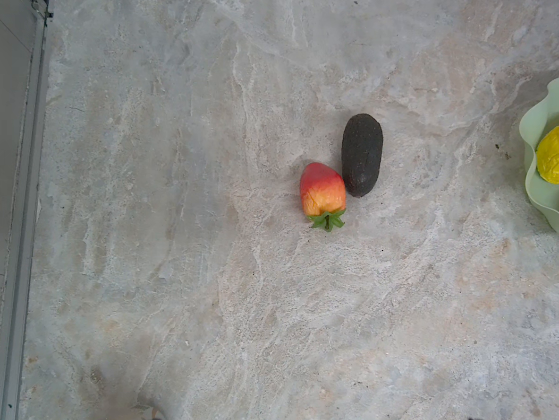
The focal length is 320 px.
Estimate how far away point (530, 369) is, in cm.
36.5
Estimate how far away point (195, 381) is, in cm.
33.2
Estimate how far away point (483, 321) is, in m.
0.372
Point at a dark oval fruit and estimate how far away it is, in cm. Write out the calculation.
Pixel: (362, 139)
Edge pixels: (356, 196), (365, 114)
Apparent size = sqrt((365 - 356)**2 + (196 - 114)**2) = 82 px
Physical size ~ 9.3 cm
Distance from the camera = focal length * physical size / apparent size = 320 * 9.3 / 82 = 36.3 cm
